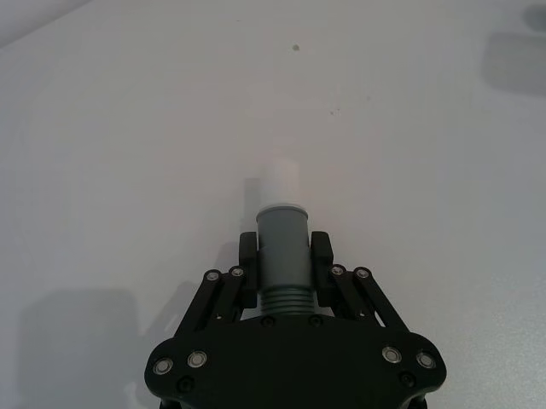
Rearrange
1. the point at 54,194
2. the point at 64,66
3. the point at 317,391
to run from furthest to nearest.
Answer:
the point at 64,66 > the point at 54,194 > the point at 317,391

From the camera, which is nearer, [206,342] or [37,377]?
[206,342]

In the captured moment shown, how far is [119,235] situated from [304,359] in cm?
13.0

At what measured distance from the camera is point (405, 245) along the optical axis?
16.6 cm

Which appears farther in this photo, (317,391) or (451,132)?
(451,132)

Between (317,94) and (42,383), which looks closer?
(42,383)

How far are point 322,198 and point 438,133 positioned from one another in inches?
3.28

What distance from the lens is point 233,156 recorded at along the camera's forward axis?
20.4 centimetres

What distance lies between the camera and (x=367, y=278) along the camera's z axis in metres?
0.14

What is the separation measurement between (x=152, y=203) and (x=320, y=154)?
0.332 feet

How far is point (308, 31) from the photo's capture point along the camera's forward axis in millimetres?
259

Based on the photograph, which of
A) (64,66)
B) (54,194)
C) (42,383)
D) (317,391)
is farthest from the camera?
(64,66)

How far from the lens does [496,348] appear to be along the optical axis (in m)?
0.14

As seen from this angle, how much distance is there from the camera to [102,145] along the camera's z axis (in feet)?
0.71

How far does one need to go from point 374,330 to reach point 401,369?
0.048 ft

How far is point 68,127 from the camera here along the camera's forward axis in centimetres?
22.6

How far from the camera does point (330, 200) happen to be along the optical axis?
0.18 m

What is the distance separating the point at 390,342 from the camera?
0.10 meters

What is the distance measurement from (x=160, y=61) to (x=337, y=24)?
140 millimetres

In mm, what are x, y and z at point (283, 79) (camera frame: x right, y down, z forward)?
(8, -88, 234)

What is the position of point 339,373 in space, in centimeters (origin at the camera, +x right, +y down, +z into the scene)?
(1.8, 4.6, 9.1)

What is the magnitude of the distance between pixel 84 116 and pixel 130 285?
13.3 centimetres

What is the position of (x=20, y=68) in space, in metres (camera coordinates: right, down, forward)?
(-0.199, -0.108, 0.262)
